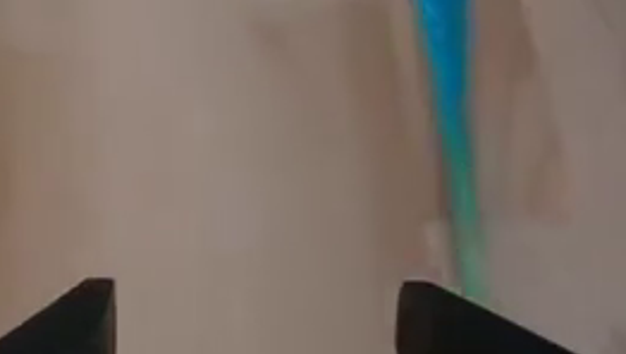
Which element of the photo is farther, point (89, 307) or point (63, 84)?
point (63, 84)

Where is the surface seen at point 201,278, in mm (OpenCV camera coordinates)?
(-31, 28, 210)

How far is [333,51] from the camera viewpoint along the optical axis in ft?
0.82

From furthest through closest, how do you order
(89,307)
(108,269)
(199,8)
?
(199,8), (108,269), (89,307)

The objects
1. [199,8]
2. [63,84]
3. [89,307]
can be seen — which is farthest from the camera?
[199,8]

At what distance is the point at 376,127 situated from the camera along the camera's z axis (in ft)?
0.79

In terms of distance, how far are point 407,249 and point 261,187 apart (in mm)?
45

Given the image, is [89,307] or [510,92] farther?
[510,92]

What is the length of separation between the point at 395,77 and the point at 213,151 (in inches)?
2.50

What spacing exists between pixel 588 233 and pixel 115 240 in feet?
0.45

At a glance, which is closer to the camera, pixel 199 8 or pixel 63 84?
pixel 63 84

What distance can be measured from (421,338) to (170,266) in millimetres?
124

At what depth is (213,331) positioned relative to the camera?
205mm

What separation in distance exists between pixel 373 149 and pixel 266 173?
0.03 meters

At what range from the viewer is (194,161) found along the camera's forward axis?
0.22 meters

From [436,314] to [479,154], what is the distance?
153mm

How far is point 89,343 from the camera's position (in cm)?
8.2

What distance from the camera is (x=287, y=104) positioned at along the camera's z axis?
23.9cm

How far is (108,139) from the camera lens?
0.22 meters

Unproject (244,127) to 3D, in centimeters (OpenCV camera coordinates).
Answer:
(-2.1, -1.5, 23.2)

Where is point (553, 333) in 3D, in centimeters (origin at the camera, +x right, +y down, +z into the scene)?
(6.5, 4.3, 22.3)

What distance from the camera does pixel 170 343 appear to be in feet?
0.66

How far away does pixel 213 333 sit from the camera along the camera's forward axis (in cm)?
20.5
